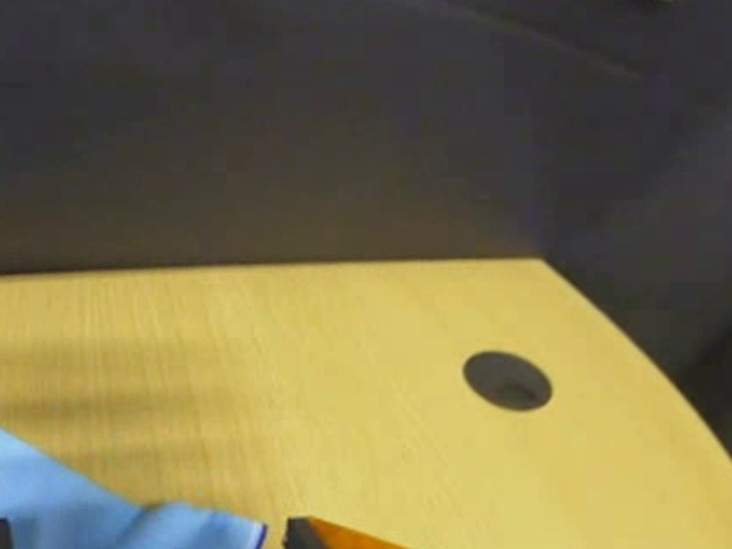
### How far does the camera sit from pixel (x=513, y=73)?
It's roughly 29.8 cm from the lens.

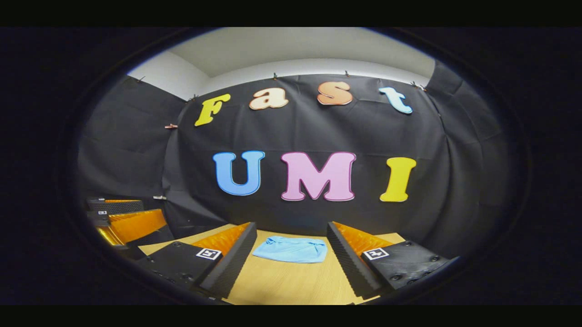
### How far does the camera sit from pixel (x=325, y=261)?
It's roughly 50.0 cm from the lens.

